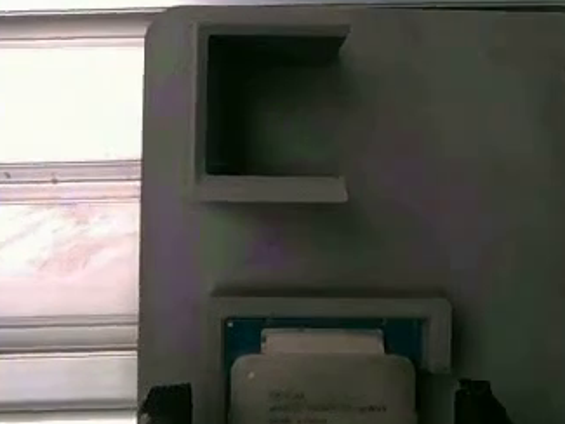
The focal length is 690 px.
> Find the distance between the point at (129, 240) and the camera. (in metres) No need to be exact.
The depth is 0.18 metres.
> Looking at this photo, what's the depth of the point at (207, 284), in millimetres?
Maybe 176 millimetres.
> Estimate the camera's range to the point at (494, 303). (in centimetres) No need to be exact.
18 centimetres or so.
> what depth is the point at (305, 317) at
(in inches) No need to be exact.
Looks like 7 inches.
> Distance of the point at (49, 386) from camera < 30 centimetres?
Yes
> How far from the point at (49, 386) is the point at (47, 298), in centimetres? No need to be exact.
2 centimetres or so.
